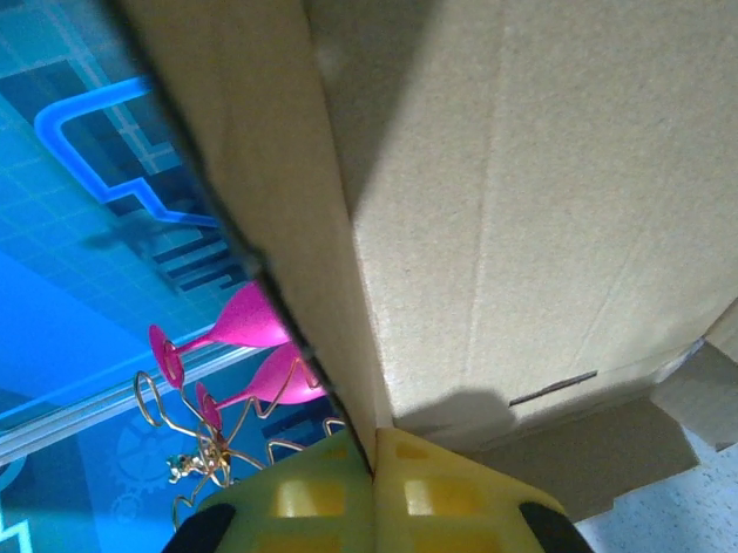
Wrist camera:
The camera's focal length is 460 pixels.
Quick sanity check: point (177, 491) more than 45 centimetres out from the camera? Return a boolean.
true
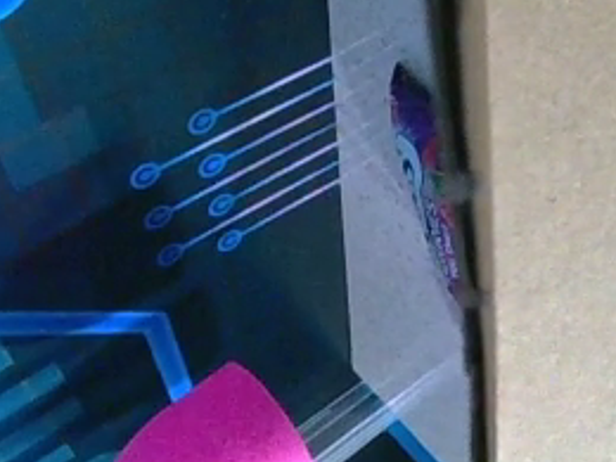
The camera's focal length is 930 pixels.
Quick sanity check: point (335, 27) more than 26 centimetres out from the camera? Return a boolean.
true
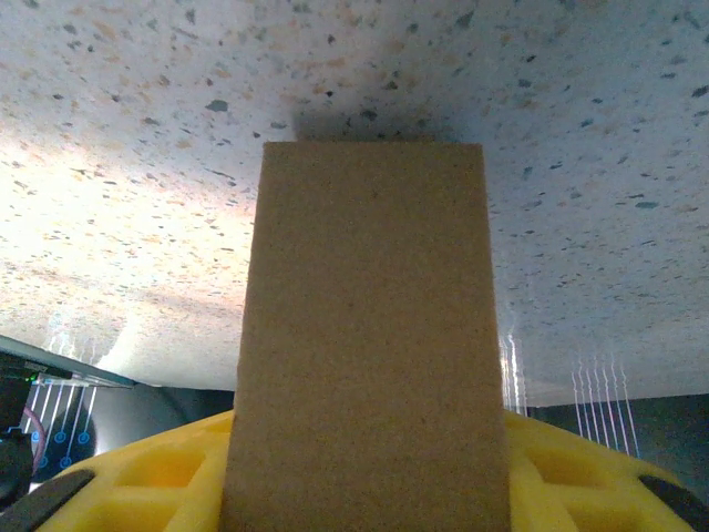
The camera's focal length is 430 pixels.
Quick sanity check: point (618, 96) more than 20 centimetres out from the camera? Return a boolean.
false
